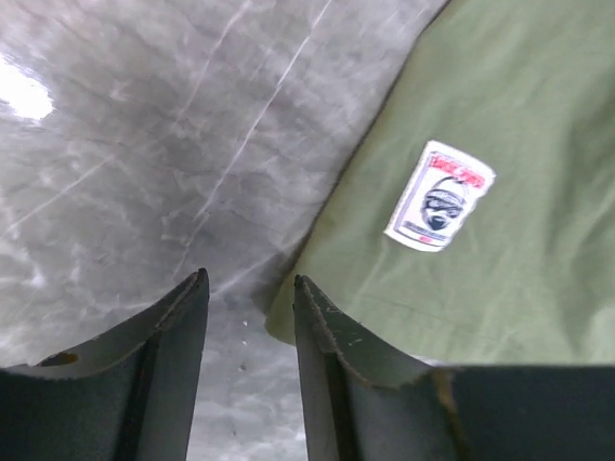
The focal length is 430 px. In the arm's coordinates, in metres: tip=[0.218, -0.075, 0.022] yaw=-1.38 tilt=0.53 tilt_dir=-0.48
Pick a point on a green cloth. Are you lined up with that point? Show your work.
Green cloth: at (508, 80)
Spot straight below the gripper: (237, 259)
Error right in the image ≈ 0.108 m
Error up in the image ≈ 0.064 m
Image right, in the arm's axes = (cos(yaw), sin(yaw)) = (cos(-1.38), sin(-1.38)) = (0.190, -0.982)
Image up, in the arm's axes = (-sin(yaw), cos(yaw)) = (0.982, 0.190)
Move = error right * image right + error up * image up = 0.108 * (0.190, -0.982) + 0.064 * (0.982, 0.190) = (0.083, -0.094) m
New position = tip + move = (0.218, -0.075) + (0.083, -0.094) = (0.301, -0.169) m
Distance to move = sqrt(0.083^2 + (-0.094)^2) = 0.125 m
Lined up (within 0.02 m)? 0.125 >= 0.02, so no
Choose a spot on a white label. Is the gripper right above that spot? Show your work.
White label: at (449, 180)
Spot straight below the gripper: (237, 259)
Error right in the image ≈ 0.086 m
Error up in the image ≈ 0.026 m
Image right, in the arm's axes = (cos(yaw), sin(yaw)) = (cos(-1.38), sin(-1.38)) = (0.190, -0.982)
Image up, in the arm's axes = (-sin(yaw), cos(yaw)) = (0.982, 0.190)
Move = error right * image right + error up * image up = 0.086 * (0.190, -0.982) + 0.026 * (0.982, 0.190) = (0.042, -0.080) m
New position = tip + move = (0.218, -0.075) + (0.042, -0.080) = (0.260, -0.155) m
Distance to move = sqrt(0.042^2 + (-0.080)^2) = 0.090 m
Lined up (within 0.02 m)? 0.090 >= 0.02, so no
